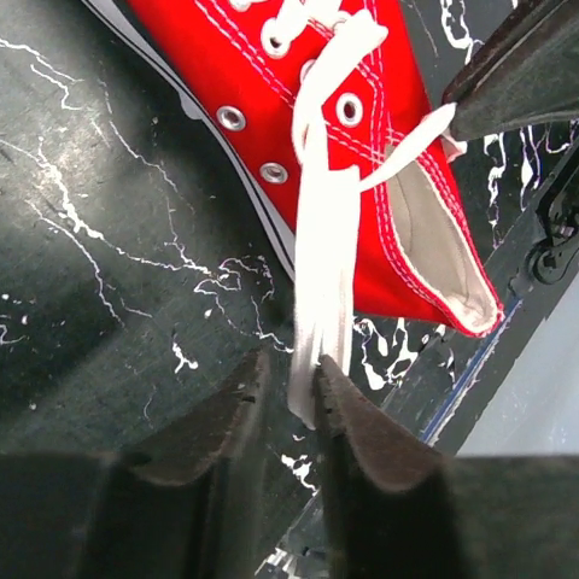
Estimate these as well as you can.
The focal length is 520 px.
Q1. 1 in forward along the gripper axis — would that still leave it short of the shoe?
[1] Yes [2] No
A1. 1

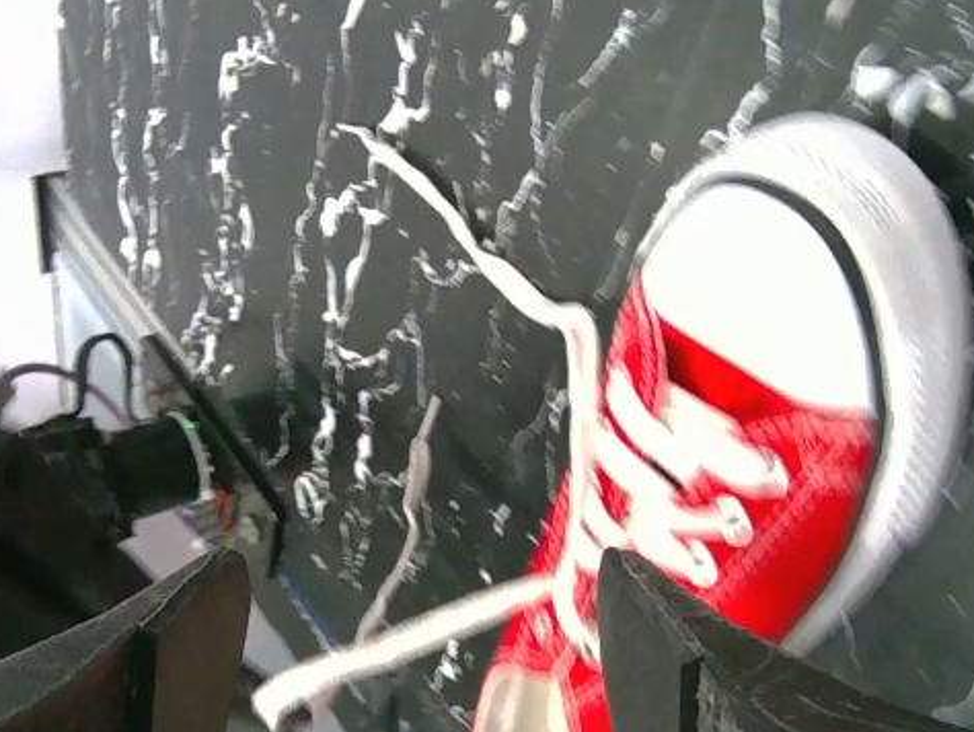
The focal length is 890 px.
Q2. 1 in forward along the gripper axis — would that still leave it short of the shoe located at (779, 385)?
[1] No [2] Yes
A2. 2

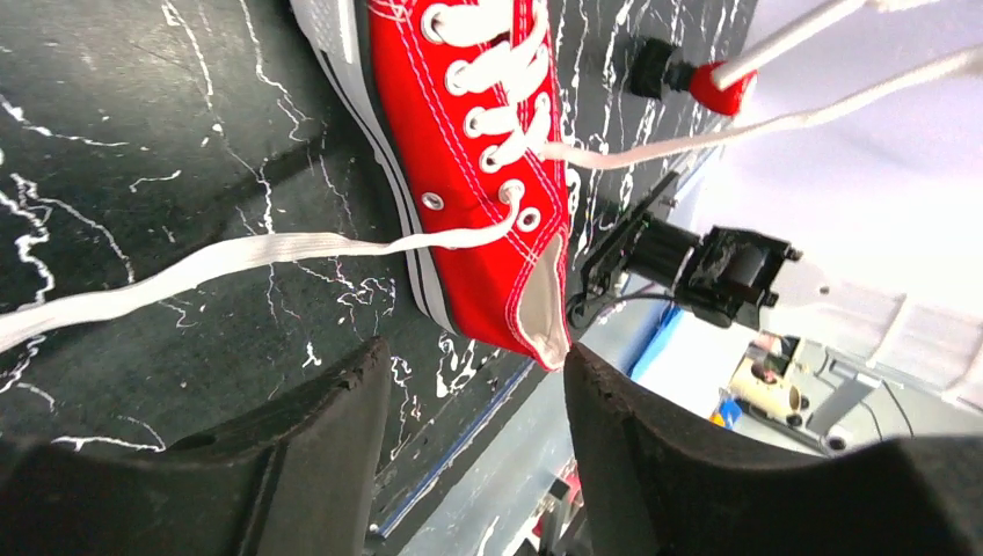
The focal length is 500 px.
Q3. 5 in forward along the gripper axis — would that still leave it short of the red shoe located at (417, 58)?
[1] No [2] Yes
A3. 1

